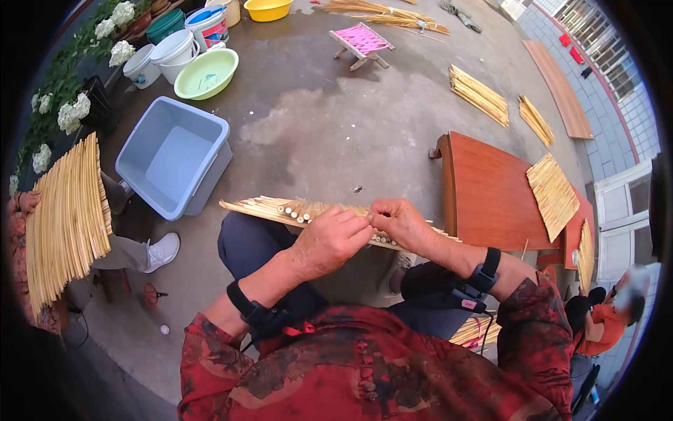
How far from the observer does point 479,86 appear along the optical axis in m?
1.022

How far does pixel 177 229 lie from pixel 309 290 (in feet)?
2.142

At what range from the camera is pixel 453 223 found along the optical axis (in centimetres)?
67.1

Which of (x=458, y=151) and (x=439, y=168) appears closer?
(x=458, y=151)

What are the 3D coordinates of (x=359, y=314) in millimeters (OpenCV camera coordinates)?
(42, 195, 366)

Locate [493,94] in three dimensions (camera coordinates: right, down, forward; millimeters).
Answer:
(1061, -772, 1022)

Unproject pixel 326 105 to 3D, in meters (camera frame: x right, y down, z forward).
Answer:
(-0.048, -0.464, 0.896)

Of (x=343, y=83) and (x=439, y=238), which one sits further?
(x=343, y=83)

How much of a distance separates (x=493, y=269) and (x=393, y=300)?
60.2 cm

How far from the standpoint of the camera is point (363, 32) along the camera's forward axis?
2.757 feet

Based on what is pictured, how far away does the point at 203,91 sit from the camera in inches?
31.93

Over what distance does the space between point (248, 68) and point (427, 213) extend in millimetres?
1143

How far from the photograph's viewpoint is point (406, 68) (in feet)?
3.282

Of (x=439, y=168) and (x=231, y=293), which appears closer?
(x=231, y=293)

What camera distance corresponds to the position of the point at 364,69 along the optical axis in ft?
3.164

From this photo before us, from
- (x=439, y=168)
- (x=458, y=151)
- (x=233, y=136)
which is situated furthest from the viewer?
(x=439, y=168)

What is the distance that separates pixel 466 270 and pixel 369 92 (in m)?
0.948

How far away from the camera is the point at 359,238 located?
286 millimetres

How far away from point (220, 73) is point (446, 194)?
1.215 metres

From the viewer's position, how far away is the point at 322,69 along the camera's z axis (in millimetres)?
930

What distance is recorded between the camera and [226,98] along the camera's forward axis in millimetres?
850

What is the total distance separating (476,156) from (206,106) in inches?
49.30

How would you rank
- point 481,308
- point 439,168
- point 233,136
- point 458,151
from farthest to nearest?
point 439,168
point 233,136
point 458,151
point 481,308
